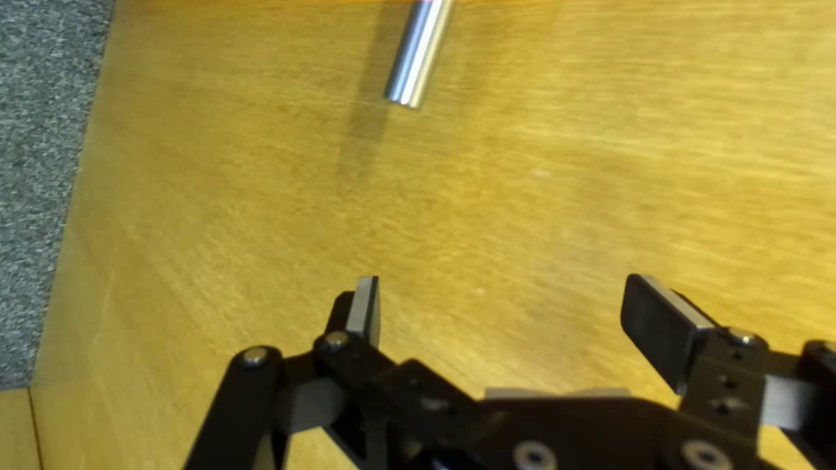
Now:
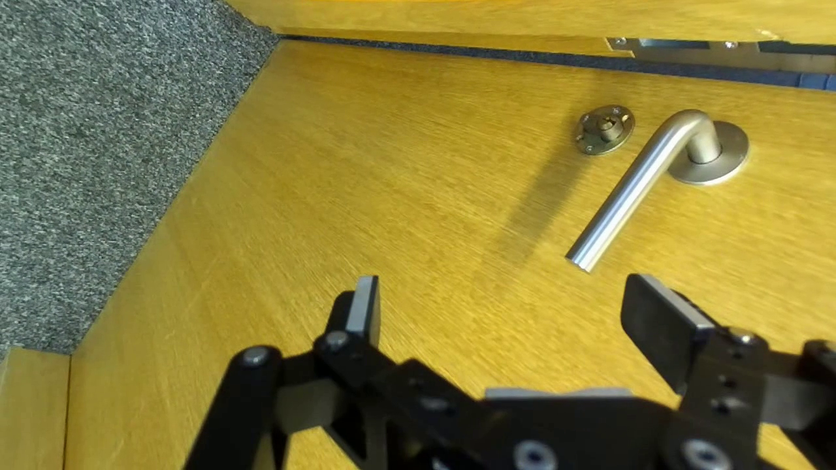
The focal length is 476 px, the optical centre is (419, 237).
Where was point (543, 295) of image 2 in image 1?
[405, 164]
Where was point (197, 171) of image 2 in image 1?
[84, 160]
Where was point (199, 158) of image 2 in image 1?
[80, 145]
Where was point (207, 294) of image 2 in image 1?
[116, 284]
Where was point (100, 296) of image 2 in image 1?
[33, 320]
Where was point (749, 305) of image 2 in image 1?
[617, 88]
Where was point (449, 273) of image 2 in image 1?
[314, 176]
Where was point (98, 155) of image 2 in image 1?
out of view
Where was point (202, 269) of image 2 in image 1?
[107, 260]
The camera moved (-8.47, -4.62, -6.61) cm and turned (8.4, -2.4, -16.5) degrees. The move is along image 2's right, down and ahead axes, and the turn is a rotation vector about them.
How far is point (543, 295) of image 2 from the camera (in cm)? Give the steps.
Match in image 1: (405, 164)
Lens distortion: small
Corrected for the turn = (405, 164) rotated by (-8.4, 2.4, 16.5) degrees = (436, 235)
Parallax in x = 436 - 543 = -107 px
Pixels from centre = 436 - 419 = 17 px
Depth = (focal length * move right - pixels from centre * move ahead) / parallax = (476 * (-8.47) - 17 * (-6.61)) / (-107) = (-4031.72 - (-112.37)) / (-107) = -3919.35 / (-107) = 36.6 cm
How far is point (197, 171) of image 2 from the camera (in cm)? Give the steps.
Match in image 1: (84, 160)
Lens distortion: small
Corrected for the turn = (84, 160) rotated by (-8.4, 2.4, 16.5) degrees = (145, 147)
Parallax in x = 145 - 197 = -52 px
Pixels from centre = 145 - 419 = -274 px
Depth = (focal length * move right - pixels from centre * move ahead) / parallax = (476 * (-8.47) - (-274) * (-6.61)) / (-52) = (-4031.72 - 1811.14) / (-52) = -5842.86 / (-52) = 112.4 cm
